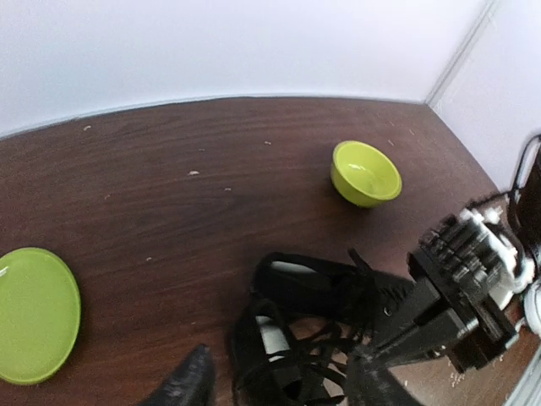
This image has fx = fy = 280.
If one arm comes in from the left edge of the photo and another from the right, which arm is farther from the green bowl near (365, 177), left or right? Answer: left
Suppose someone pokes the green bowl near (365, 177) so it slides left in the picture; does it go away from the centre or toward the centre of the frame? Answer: toward the centre
